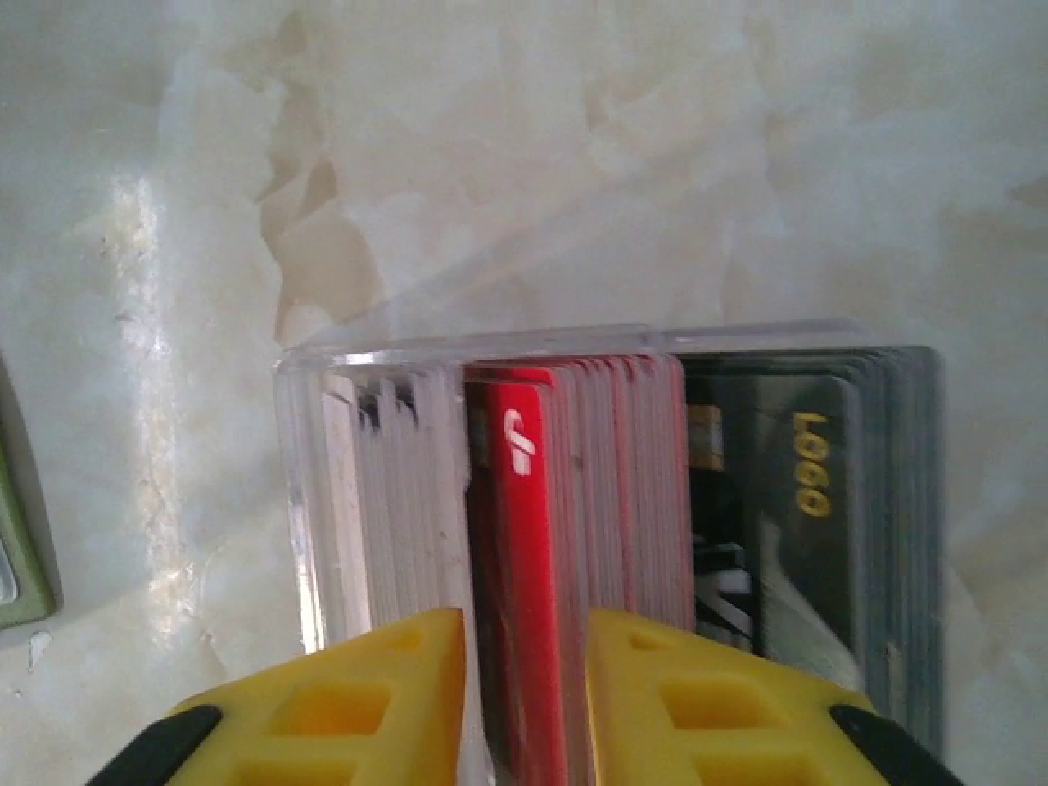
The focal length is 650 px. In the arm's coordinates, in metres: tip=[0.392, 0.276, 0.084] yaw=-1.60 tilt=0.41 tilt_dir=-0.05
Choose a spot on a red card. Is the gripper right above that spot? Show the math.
Red card: at (519, 541)
Where the gripper would land: (527, 623)
Offset right in the picture: about -0.001 m
Offset up in the picture: about 0.012 m
Picture right, in the arm's axes = (cos(yaw), sin(yaw)) = (cos(-1.60), sin(-1.60)) = (-0.029, -1.000)
Picture up, in the arm's axes = (-sin(yaw), cos(yaw)) = (1.000, -0.029)
Move = offset right * picture right + offset up * picture up = -0.001 * (-0.029, -1.000) + 0.012 * (1.000, -0.029) = (0.012, 0.001) m
New position = tip + move = (0.392, 0.276) + (0.012, 0.001) = (0.404, 0.277) m
Distance to move = sqrt(0.012^2 + 0.001^2) = 0.012 m
Lined up (within 0.02 m)? 0.012 < 0.02, so yes
